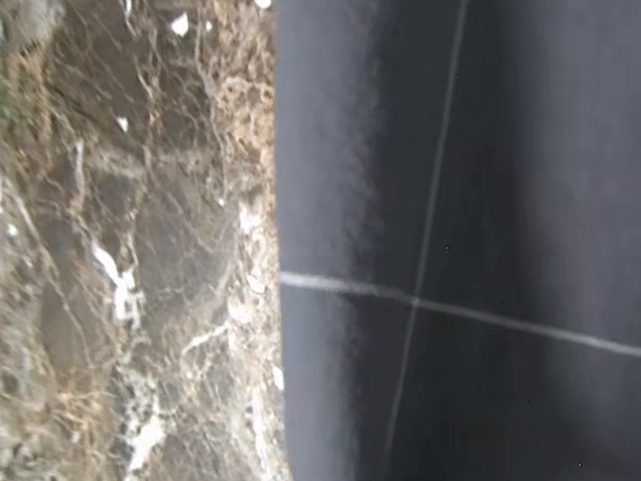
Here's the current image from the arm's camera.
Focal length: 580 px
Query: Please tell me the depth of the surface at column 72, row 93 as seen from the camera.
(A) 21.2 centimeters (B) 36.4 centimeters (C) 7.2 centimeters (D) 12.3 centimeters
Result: A
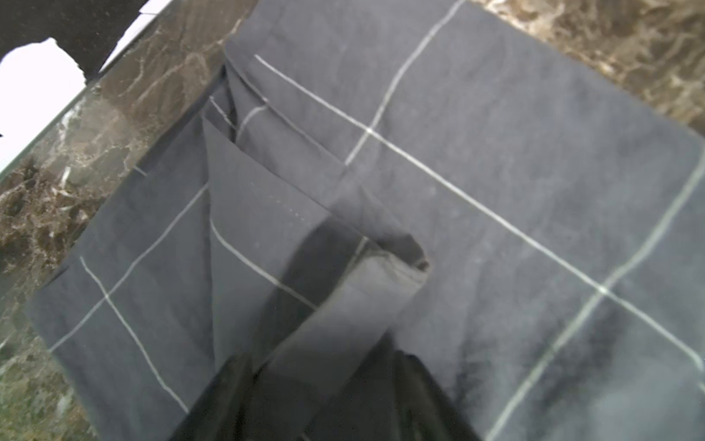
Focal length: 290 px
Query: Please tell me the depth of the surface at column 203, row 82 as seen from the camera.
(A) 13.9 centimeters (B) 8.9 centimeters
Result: A
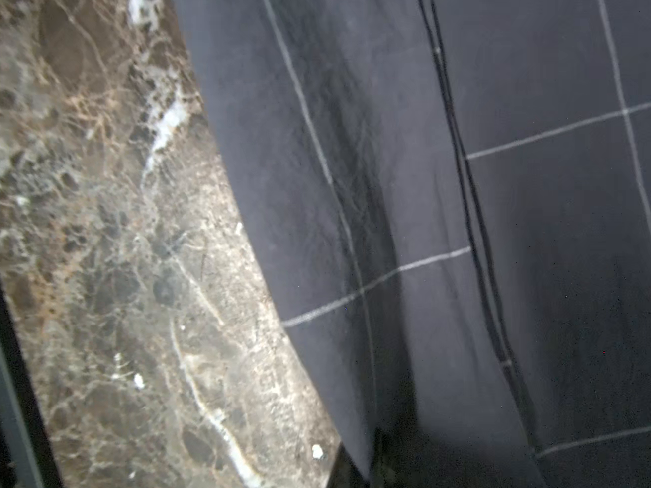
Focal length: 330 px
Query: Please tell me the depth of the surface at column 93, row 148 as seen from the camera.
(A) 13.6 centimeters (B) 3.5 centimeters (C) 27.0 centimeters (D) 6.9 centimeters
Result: A
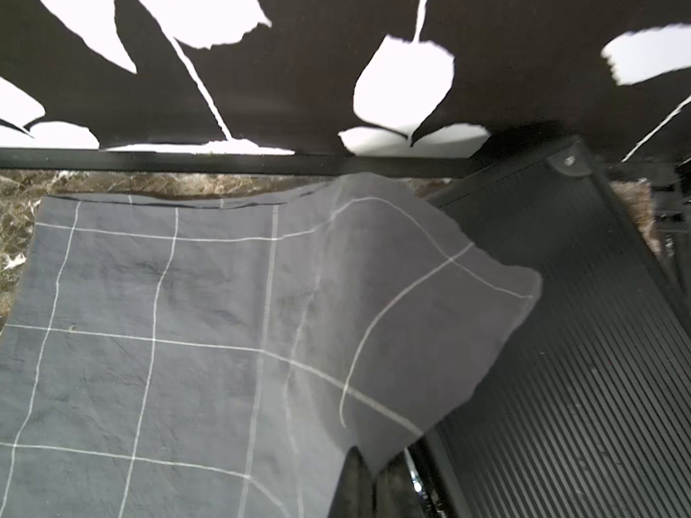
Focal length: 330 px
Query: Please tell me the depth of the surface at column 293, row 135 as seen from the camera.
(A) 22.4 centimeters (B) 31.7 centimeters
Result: B
